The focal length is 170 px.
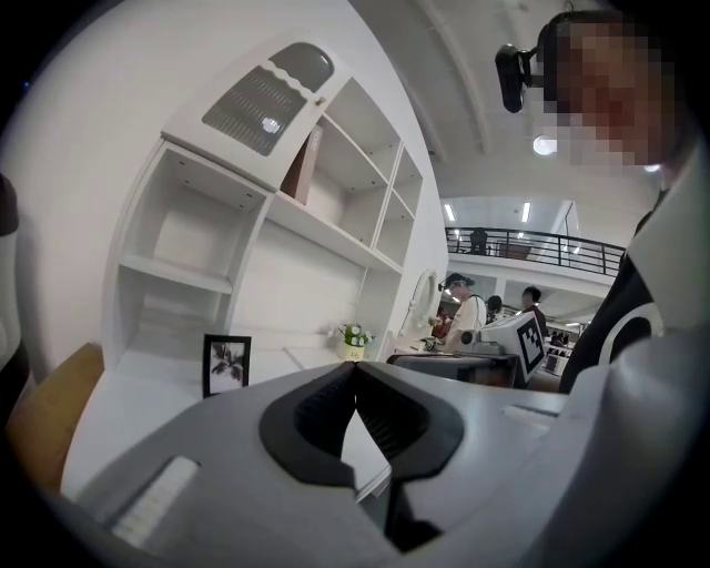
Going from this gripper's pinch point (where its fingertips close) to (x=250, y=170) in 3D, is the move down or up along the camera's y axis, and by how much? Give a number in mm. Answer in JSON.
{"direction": "up", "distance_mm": 308}

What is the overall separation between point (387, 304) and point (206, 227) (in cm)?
87.1

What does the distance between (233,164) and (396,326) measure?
155.3 cm

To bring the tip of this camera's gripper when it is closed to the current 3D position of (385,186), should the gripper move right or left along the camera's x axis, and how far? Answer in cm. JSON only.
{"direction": "right", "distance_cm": 12.9}

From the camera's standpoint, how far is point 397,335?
153.7 cm

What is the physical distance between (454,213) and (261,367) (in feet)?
21.16

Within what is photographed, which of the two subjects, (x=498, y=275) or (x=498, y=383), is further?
(x=498, y=275)

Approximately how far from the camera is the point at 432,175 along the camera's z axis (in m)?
1.75

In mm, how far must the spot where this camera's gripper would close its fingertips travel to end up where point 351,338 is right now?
690

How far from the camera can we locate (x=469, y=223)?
4.78 metres

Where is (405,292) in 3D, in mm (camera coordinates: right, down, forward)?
(471, 94, 1539)

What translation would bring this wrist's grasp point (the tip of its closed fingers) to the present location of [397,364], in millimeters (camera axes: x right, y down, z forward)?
(30, 21, 30)

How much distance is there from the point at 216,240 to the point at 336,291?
23.98 inches

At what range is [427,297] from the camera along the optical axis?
2.01m

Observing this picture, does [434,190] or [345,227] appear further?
[434,190]

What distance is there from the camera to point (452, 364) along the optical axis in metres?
0.13

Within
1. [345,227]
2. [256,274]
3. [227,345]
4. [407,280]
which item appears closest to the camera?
[227,345]

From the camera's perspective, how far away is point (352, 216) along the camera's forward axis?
0.79m

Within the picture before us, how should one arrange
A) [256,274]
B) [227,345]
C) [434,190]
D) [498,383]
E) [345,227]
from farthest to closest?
[434,190], [345,227], [256,274], [227,345], [498,383]

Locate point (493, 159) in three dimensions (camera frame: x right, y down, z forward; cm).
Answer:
(415.5, -373.2, 349.7)

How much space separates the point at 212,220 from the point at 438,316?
97.03 inches

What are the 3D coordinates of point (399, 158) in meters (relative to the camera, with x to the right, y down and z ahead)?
(0.228, -0.640, 0.729)

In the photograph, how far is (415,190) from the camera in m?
0.96

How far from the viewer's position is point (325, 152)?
1.902ft

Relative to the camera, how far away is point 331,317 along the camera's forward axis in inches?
35.79

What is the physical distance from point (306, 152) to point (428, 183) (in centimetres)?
179.0

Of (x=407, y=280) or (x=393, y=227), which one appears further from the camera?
(x=407, y=280)
